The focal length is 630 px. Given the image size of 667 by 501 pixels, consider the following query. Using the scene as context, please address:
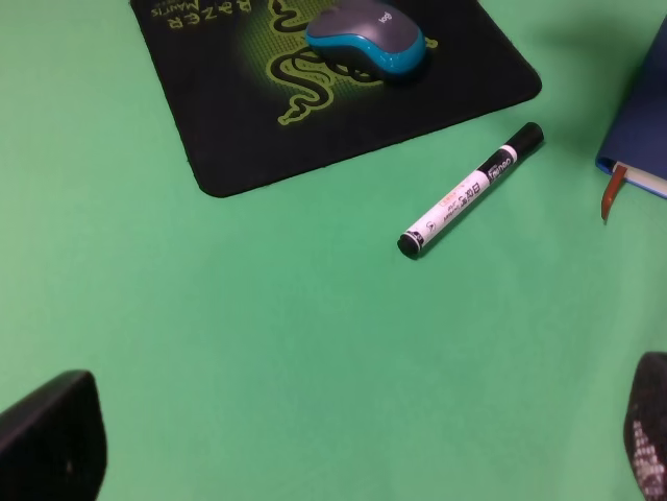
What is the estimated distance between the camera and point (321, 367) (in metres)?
0.374

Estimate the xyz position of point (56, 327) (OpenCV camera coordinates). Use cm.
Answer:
(-16.7, 4.8, 38.7)

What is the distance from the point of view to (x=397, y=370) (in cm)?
37.5

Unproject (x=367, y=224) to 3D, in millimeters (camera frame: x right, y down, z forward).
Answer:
(24, -15, 430)

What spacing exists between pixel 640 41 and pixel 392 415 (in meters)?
0.388

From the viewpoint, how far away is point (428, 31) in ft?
1.748

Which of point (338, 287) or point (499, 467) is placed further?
point (338, 287)

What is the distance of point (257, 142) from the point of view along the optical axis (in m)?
0.467

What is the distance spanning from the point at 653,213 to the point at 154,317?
33.8cm

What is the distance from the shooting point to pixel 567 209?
1.439 feet

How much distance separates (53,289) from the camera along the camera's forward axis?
0.401 m

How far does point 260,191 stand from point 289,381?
14.1 cm

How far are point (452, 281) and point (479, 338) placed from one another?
0.137 feet

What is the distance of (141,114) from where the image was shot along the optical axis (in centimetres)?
48.3

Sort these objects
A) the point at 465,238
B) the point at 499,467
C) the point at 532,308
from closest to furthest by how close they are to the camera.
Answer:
the point at 499,467 → the point at 532,308 → the point at 465,238

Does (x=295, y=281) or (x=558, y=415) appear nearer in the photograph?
(x=558, y=415)

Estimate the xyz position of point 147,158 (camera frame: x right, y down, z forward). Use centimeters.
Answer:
(-13.3, -6.4, 45.9)

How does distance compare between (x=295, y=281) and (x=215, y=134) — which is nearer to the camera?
(x=295, y=281)

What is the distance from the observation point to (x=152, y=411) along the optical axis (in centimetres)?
35.9

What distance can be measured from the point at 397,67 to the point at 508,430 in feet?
0.903

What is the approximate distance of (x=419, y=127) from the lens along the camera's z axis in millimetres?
477

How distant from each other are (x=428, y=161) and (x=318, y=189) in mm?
84

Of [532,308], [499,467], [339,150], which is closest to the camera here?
[499,467]
